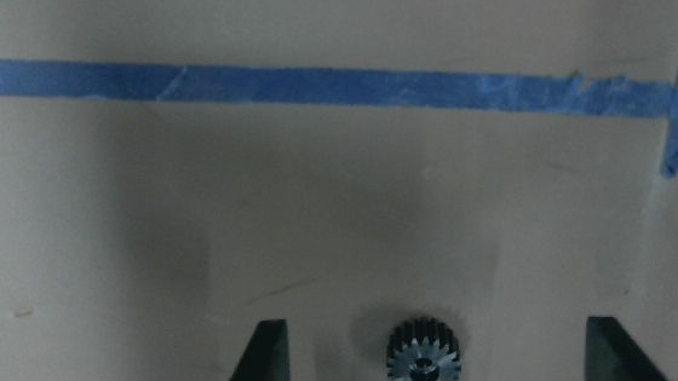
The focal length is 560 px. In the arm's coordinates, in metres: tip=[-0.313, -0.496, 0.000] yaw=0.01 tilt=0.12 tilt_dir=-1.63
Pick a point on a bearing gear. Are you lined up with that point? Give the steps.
Bearing gear: pixel (424, 362)
Going straight down, the gripper lands at: (432, 319)
Error right in the image ≈ -0.003 m
Error up in the image ≈ -0.012 m
Image right, in the arm's axes = (cos(yaw), sin(yaw)) = (cos(0.01), sin(0.01)) = (1.000, 0.010)
Image up, in the arm's axes = (-sin(yaw), cos(yaw)) = (-0.010, 1.000)
Move = error right × image right + error up × image up = -0.003 × (1.000, 0.010) + (-0.012) × (-0.010, 1.000) = (-0.003, -0.012) m
Goal = tip + move = (-0.313, -0.496) + (-0.003, -0.012) = (-0.316, -0.508) m
Length of the move = √((-0.003)² + (-0.012)²) = 0.012 m
Lined up (within 0.02 m)? 0.012 < 0.02, so yes
